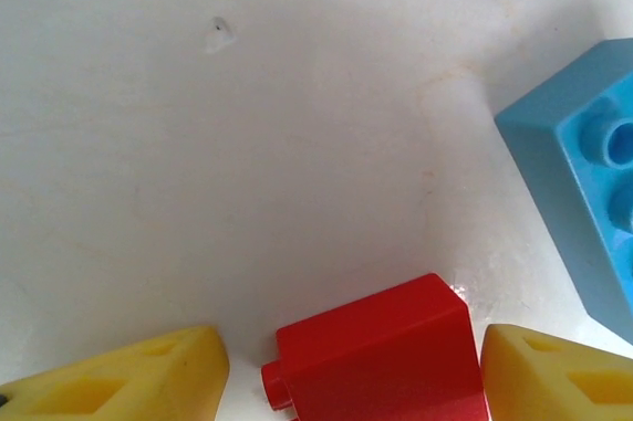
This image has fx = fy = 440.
Q1. Judging by the photo, is the red lego seen at (372, 365) more to the left or more to the right than the blue lego seen at (610, 188)?
A1. left

Q2. In this photo, which way must the red lego seen at (372, 365) travel vertically to reach the blue lego seen at (610, 188): up or down?
A2. up

